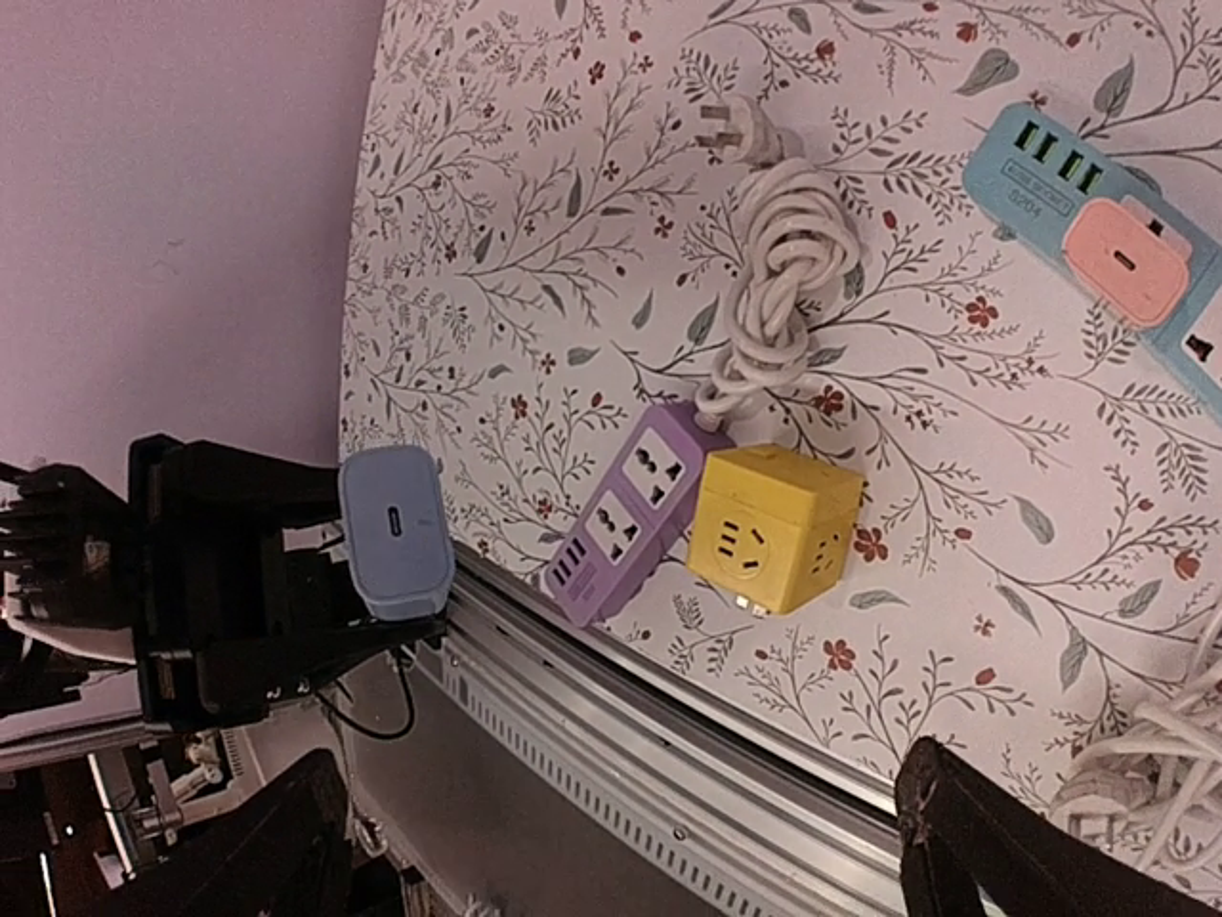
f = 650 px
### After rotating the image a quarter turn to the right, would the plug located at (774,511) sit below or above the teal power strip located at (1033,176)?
Above.

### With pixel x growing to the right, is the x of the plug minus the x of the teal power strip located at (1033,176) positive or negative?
Negative.

